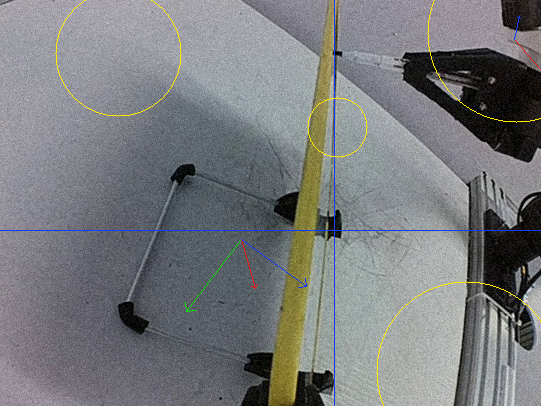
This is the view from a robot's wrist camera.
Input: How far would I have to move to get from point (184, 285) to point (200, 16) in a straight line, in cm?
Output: 42.1 cm
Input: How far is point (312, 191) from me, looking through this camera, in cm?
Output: 10.9 cm
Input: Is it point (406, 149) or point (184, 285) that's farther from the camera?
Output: point (406, 149)
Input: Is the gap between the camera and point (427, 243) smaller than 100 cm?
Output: yes
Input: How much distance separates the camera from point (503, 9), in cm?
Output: 22.7 cm
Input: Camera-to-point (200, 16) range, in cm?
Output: 52.3 cm
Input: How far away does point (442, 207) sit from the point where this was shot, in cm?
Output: 54.8 cm
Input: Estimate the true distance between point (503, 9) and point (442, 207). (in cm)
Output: 36.8 cm
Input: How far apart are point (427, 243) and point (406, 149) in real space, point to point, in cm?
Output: 18.0 cm
